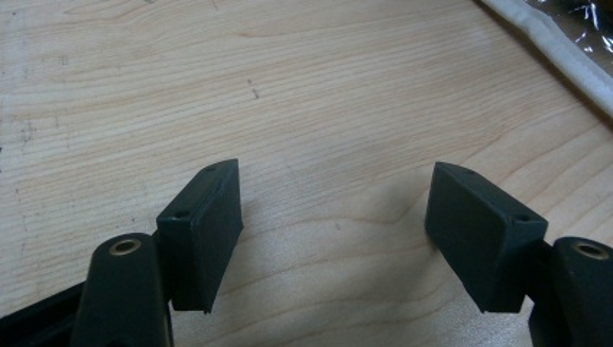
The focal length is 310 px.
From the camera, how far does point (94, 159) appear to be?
0.385ft

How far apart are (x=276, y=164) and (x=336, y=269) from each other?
4.3 cm

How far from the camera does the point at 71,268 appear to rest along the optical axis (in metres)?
0.10

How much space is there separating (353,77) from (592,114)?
10.0 centimetres

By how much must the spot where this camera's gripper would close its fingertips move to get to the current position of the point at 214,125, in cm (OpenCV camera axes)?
(-4.6, -2.7, 1.2)

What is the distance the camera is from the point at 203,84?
0.444 ft

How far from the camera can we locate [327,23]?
0.15 meters

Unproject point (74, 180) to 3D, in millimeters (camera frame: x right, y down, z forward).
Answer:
(-85, 2, 113)

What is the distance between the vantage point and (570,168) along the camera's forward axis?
117mm

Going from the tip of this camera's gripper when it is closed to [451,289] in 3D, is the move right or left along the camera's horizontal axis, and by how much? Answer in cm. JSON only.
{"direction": "right", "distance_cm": 3.5}

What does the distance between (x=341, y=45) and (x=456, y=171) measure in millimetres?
93

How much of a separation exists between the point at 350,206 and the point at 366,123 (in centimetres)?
3.7

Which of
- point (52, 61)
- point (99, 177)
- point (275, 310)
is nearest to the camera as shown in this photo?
point (275, 310)

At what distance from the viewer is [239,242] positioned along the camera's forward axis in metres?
0.10

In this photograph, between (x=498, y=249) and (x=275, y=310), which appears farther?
(x=275, y=310)

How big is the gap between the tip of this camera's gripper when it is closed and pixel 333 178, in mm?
6

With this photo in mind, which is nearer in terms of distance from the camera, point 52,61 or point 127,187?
point 127,187

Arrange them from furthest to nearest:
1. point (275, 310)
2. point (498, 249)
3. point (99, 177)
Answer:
1. point (99, 177)
2. point (275, 310)
3. point (498, 249)

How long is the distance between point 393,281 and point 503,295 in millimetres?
38

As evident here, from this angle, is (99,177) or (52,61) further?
(52,61)

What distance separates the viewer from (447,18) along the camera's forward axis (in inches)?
6.21

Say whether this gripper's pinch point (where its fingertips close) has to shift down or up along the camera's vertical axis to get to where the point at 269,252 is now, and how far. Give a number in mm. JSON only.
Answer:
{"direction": "down", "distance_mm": 18}

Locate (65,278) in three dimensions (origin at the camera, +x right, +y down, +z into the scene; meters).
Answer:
(-0.075, 0.033, 0.097)

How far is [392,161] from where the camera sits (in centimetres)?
11.8

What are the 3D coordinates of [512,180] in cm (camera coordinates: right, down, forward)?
(7.6, 0.2, 11.5)

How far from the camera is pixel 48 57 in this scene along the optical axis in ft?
0.47

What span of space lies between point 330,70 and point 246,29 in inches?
1.89
